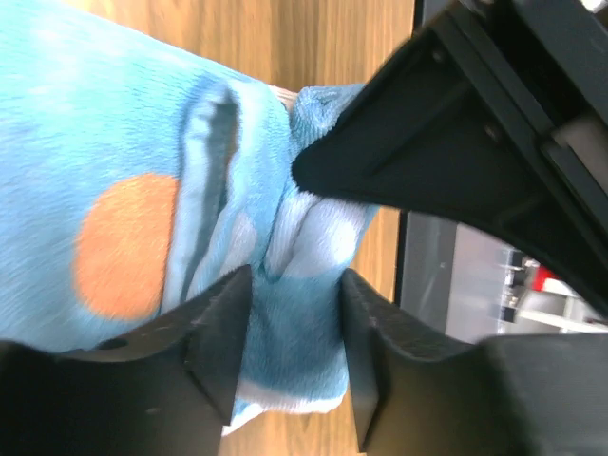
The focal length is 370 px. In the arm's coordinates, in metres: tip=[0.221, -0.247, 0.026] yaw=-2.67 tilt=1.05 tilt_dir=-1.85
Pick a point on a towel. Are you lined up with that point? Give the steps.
Towel: pixel (146, 156)
Going straight down, the gripper lands at: (292, 273)
Gap right in the picture ≈ -0.047 m
Gap up in the picture ≈ 0.047 m
Picture right, in the arm's axes = (cos(yaw), sin(yaw)) = (cos(-2.67), sin(-2.67)) = (-0.891, -0.454)
Picture up, in the arm's axes = (-sin(yaw), cos(yaw)) = (0.454, -0.891)
Move = gap right · picture right + gap up · picture up = -0.047 · (-0.891, -0.454) + 0.047 · (0.454, -0.891) = (0.063, -0.021) m
Goal = tip + move = (0.221, -0.247) + (0.063, -0.021) = (0.284, -0.268) m
Distance to move = √(0.063² + (-0.021)²) = 0.066 m
Lined up (within 0.02 m)? 0.066 ≥ 0.02, so no
